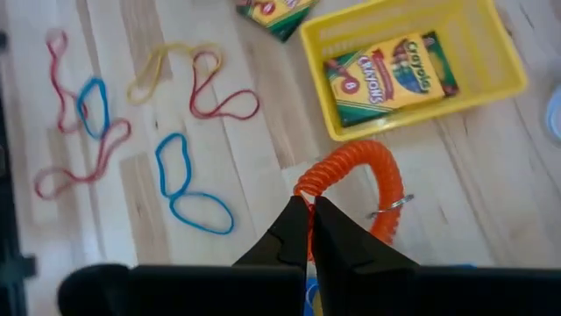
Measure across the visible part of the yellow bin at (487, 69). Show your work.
Real span ≈ 15.4 cm
Opposite edges: (315, 83), (505, 31)
Span in the image = sqrt((505 - 315)^2 + (83 - 31)^2) = 197 px
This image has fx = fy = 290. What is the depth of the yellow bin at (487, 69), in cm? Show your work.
Depth = focal length * real span / span in the image = 290 * 15.4 / 197 = 22.7 cm
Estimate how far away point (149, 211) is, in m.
0.310
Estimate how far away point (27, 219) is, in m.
0.335
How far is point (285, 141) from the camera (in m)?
0.297
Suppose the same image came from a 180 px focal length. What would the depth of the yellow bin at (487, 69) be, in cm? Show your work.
Depth = focal length * real span / span in the image = 180 * 15.4 / 197 = 14.1 cm
